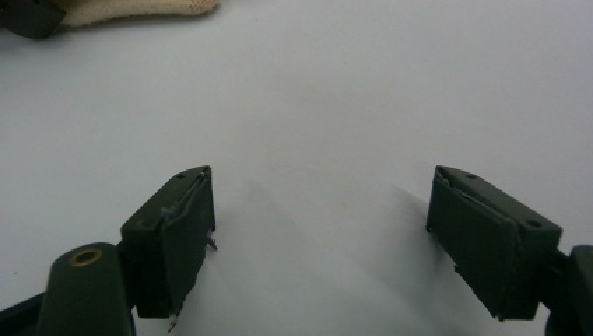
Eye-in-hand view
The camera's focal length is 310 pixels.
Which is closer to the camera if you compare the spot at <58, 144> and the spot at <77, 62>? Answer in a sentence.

Comparing how far the spot at <58, 144> and the spot at <77, 62> are from the camera, the nearer is the spot at <58, 144>.

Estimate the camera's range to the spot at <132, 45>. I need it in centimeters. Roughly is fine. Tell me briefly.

The camera depth at the spot at <132, 45> is 15cm.

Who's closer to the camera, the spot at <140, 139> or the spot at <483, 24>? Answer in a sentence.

Comparing how far the spot at <140, 139> and the spot at <483, 24> are from the camera, the nearer is the spot at <140, 139>.

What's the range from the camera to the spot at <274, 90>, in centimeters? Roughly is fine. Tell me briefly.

The spot at <274, 90> sits 13cm from the camera.

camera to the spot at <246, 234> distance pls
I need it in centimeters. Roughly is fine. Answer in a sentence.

From the viewpoint of this photo, the spot at <246, 234> is 10cm away.

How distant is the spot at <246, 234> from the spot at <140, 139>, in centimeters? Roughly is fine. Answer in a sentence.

The distance from the spot at <140, 139> to the spot at <246, 234> is 6cm.

